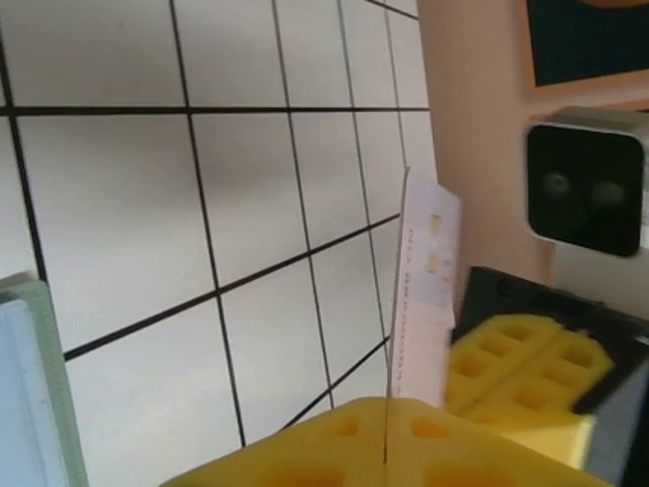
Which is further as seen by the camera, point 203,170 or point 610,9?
point 610,9

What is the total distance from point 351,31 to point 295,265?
0.717 feet

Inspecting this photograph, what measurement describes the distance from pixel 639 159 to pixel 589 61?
1.721 ft

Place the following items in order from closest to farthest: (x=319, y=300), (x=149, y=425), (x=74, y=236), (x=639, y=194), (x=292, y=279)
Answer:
(x=639, y=194) < (x=74, y=236) < (x=149, y=425) < (x=292, y=279) < (x=319, y=300)

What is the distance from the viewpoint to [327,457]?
0.074 m

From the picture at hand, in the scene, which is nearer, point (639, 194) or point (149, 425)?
point (639, 194)

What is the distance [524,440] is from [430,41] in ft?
2.034

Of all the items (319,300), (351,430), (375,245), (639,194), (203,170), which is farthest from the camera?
(375,245)

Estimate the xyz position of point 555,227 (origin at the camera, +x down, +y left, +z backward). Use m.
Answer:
(-0.005, -0.078, -0.194)

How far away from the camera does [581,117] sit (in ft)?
0.586

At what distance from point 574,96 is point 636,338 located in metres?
0.537

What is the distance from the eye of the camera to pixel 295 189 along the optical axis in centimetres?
40.9

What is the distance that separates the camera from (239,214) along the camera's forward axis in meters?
0.355

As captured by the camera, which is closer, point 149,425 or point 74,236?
point 74,236

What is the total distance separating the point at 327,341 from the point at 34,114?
0.835ft

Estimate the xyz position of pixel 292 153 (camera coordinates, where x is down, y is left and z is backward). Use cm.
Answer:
(-6.2, 2.1, -40.9)

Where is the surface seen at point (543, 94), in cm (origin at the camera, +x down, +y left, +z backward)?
(-16.7, -24.7, -64.5)

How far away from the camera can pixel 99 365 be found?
268 mm

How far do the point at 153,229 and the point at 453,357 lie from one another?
181 mm

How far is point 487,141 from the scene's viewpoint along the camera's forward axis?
681 millimetres

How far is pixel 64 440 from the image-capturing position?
0.251m

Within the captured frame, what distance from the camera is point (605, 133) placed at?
0.170m

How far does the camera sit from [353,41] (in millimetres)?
498
